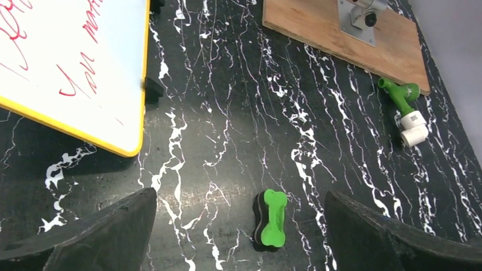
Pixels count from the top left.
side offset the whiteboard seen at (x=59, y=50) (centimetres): 16 left
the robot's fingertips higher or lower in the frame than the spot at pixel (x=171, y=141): lower
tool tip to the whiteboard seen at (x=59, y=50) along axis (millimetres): 145
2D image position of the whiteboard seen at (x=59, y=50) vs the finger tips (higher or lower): higher
